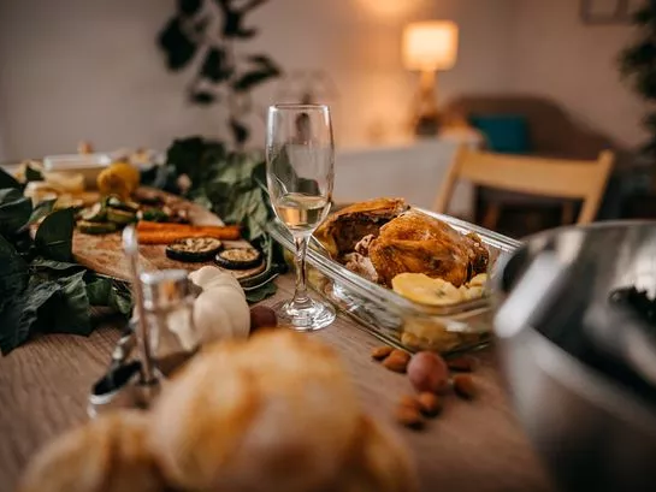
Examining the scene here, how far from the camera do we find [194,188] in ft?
4.02

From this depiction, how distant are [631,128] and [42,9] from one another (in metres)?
4.06

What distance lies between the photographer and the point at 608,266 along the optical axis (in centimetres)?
49

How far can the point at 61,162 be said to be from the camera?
134cm

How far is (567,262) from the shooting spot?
19.1 inches

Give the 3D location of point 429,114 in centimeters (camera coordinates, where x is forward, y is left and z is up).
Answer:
(390, -75, 97)

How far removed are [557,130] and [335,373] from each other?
4.68 meters

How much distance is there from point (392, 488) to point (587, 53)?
15.5 ft

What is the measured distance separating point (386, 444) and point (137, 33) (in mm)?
3324

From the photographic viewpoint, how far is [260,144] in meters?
3.79

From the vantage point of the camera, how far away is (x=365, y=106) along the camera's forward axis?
4.15 meters

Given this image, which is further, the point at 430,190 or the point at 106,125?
the point at 430,190

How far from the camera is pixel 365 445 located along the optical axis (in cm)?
32

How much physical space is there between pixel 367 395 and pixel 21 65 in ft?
10.1

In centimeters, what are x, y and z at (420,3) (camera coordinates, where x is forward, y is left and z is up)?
(421, -74, 194)

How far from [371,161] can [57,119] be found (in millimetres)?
1916

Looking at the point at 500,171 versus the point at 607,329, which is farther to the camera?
the point at 500,171

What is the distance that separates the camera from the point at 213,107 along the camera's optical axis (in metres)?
3.47

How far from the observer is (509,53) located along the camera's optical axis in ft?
15.6

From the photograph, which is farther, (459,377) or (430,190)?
(430,190)

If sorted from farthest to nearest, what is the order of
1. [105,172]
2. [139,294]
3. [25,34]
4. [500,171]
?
1. [25,34]
2. [500,171]
3. [105,172]
4. [139,294]

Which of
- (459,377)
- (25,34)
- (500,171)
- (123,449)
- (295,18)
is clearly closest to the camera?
(123,449)

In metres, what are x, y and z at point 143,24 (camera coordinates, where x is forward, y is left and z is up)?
(3.12, 1.09, 1.31)
